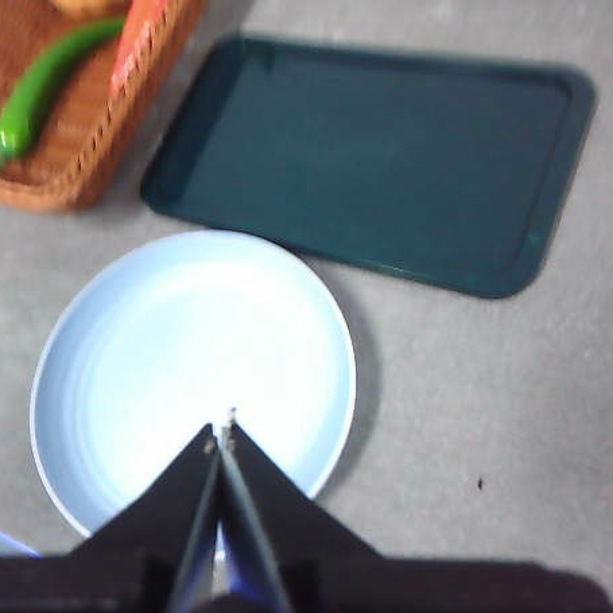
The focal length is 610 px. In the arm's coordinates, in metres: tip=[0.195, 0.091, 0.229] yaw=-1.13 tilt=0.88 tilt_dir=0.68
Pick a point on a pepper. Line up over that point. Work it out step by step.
Pepper: pixel (16, 128)
Where the gripper would land: (335, 570)
Gap right in the image ≈ -0.213 m
Gap up in the image ≈ 0.313 m
Image right, in the arm's axes = (cos(yaw), sin(yaw)) = (cos(-1.13), sin(-1.13)) = (0.427, -0.904)
Image up, in the arm's axes = (-sin(yaw), cos(yaw)) = (0.904, 0.427)
Move = gap right × image right + gap up × image up = -0.213 × (0.427, -0.904) + 0.313 × (0.904, 0.427) = (0.192, 0.326) m
New position = tip + move = (0.195, 0.091) + (0.192, 0.326) = (0.387, 0.417) m
Distance to move = √(0.192² + 0.326²) = 0.378 m
Already lined up (within 0.02 m)? 0.378 ≥ 0.02, so no
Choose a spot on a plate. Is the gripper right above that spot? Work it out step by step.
Plate: pixel (205, 324)
Where the gripper would land: (335, 570)
Gap right in the image ≈ -0.072 m
Gap up in the image ≈ 0.148 m
Image right, in the arm's axes = (cos(yaw), sin(yaw)) = (cos(-1.13), sin(-1.13)) = (0.427, -0.904)
Image up, in the arm's axes = (-sin(yaw), cos(yaw)) = (0.904, 0.427)
Move = gap right × image right + gap up × image up = -0.072 × (0.427, -0.904) + 0.148 × (0.904, 0.427) = (0.103, 0.128) m
New position = tip + move = (0.195, 0.091) + (0.103, 0.128) = (0.298, 0.219) m
Distance to move = √(0.103² + 0.128²) = 0.164 m
Lined up (within 0.02 m)? 0.164 ≥ 0.02, so no
